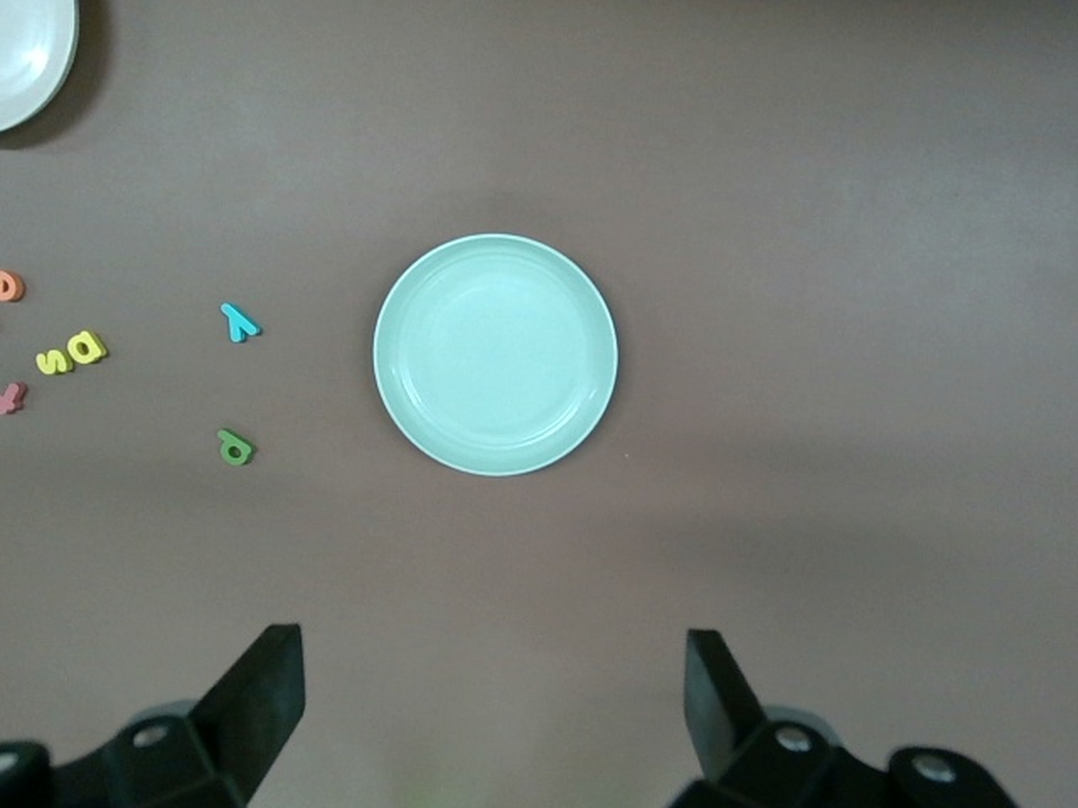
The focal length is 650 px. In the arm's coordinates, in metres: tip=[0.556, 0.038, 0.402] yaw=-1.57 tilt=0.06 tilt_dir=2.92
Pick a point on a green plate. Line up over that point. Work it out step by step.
Green plate: pixel (494, 356)
Where the gripper would land: (532, 393)
Offset right in the picture ≈ -0.032 m
Offset up in the picture ≈ 0.033 m
Picture right, in the arm's axes = (cos(yaw), sin(yaw)) = (cos(-1.57), sin(-1.57)) = (0.001, -1.000)
Picture up, in the arm's axes = (-sin(yaw), cos(yaw)) = (1.000, 0.001)
Move = offset right × picture right + offset up × picture up = -0.032 × (0.001, -1.000) + 0.033 × (1.000, 0.001) = (0.033, 0.032) m
Target = tip + move = (0.556, 0.038) + (0.033, 0.032) = (0.589, 0.070) m
Distance to move = √(0.033² + 0.032²) = 0.046 m
Lined up to begin with (within 0.02 m)? 0.046 ≥ 0.02, so no
